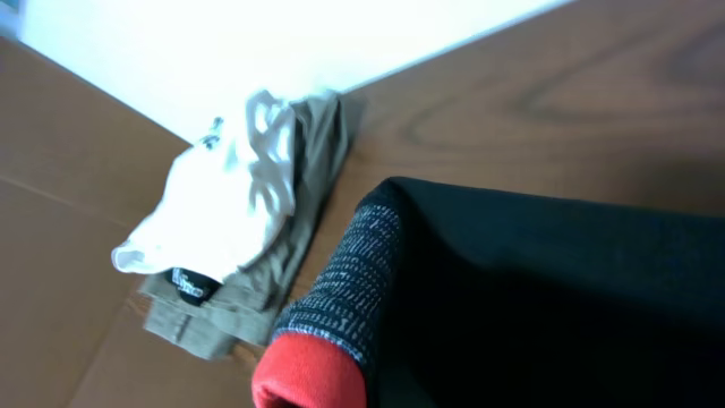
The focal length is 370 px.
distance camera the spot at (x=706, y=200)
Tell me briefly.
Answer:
18.0 cm, roughly.
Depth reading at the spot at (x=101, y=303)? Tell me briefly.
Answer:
Estimated at 70.2 cm.
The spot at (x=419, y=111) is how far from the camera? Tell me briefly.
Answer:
Close to 36.8 cm.
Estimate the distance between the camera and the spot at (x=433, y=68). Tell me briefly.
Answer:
38.7 cm, roughly.
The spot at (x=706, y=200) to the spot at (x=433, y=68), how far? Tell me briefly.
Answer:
That's roughly 26.7 cm.
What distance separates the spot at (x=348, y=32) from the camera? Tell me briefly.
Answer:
It's roughly 39.1 cm from the lens.
